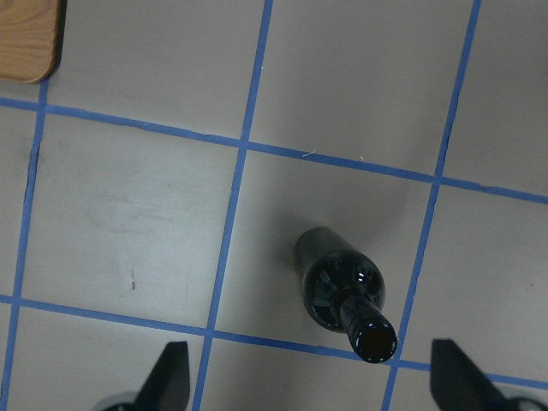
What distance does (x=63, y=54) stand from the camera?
460mm

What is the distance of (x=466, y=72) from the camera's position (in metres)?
0.47

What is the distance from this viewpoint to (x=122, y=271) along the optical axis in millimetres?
487

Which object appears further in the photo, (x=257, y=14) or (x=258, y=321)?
(x=258, y=321)

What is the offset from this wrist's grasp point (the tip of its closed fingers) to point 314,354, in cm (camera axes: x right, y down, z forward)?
(3.5, 13.3, 34.4)

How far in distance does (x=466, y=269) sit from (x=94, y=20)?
53.9cm

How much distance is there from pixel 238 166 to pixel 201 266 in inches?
5.19

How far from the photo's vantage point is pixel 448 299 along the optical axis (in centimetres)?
50.3

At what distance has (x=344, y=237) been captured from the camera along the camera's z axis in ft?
1.61

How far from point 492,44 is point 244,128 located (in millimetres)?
314

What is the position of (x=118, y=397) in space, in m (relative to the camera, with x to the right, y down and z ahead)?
(-0.202, 0.245, 0.502)

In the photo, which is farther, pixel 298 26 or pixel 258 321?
pixel 258 321

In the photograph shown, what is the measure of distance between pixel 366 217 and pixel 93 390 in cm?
40.8

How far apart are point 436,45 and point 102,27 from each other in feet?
1.29

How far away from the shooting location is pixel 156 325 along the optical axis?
0.49 metres

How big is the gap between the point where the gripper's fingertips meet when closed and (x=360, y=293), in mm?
152

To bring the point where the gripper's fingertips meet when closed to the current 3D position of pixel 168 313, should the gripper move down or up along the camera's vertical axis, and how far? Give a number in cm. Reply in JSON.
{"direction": "down", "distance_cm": 7.7}

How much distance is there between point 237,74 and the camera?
0.47 metres

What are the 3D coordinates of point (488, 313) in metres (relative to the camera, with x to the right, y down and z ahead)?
(0.270, 0.140, 0.506)

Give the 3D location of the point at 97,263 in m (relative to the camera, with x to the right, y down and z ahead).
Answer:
(-0.221, 0.072, 0.485)

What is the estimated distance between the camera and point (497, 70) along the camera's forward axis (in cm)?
47.6

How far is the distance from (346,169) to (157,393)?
40.1 cm

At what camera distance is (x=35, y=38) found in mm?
454

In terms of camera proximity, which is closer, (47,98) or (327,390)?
(47,98)

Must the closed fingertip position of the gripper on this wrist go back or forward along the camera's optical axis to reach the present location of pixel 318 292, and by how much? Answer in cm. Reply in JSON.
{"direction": "forward", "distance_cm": 17.0}
